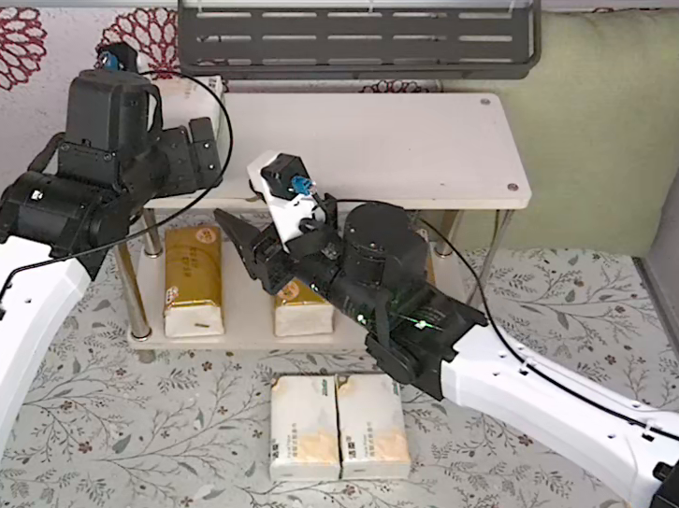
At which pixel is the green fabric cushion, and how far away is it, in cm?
(595, 130), 100.1 cm
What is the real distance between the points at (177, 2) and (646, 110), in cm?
67.4
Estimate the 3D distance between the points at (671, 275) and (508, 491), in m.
0.53
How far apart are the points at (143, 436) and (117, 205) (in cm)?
52.0
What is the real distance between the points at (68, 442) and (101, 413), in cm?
6.0
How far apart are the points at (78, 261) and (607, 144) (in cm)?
83.6
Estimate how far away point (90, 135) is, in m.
0.54
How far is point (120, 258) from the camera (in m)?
0.87
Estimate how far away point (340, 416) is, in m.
0.93
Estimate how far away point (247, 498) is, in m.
0.91
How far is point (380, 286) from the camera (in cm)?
59.9
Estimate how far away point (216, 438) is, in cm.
96.8
